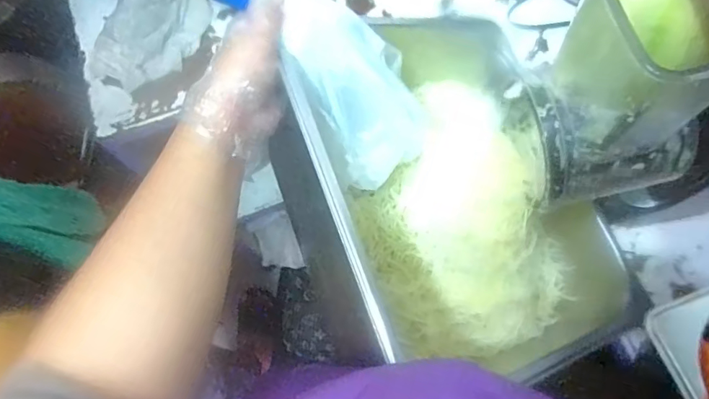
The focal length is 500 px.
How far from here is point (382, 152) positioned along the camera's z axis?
42.7cm

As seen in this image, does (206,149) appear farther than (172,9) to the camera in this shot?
No

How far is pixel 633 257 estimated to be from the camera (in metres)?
0.476

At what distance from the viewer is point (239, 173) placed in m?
0.376

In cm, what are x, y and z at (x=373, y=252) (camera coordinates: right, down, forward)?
(1.8, 5.1, 48.6)

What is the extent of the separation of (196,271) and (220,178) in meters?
0.068

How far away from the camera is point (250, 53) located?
0.365 metres

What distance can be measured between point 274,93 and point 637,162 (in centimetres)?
26.2

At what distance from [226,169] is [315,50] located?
0.121 m

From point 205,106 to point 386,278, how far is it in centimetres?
23.2

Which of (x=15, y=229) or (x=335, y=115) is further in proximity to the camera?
(x=15, y=229)

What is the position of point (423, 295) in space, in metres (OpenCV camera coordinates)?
(0.064, 0.087, 0.463)

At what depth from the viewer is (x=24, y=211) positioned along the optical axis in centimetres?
48.9

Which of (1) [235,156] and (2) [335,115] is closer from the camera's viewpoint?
(1) [235,156]

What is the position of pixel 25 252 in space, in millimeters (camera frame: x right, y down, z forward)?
(-300, 48, 468)

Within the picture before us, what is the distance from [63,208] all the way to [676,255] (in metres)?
0.611

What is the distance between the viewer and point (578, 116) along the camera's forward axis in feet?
1.044

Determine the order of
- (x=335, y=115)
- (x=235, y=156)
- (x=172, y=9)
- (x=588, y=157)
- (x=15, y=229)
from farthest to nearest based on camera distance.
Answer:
(x=172, y=9) → (x=15, y=229) → (x=335, y=115) → (x=235, y=156) → (x=588, y=157)

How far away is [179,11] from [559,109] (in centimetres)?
45.2

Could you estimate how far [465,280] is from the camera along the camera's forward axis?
44.0 cm

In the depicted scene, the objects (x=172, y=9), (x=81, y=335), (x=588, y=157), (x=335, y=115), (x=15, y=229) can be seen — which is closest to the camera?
(x=81, y=335)

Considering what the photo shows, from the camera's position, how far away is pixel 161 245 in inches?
12.42

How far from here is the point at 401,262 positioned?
1.545 ft
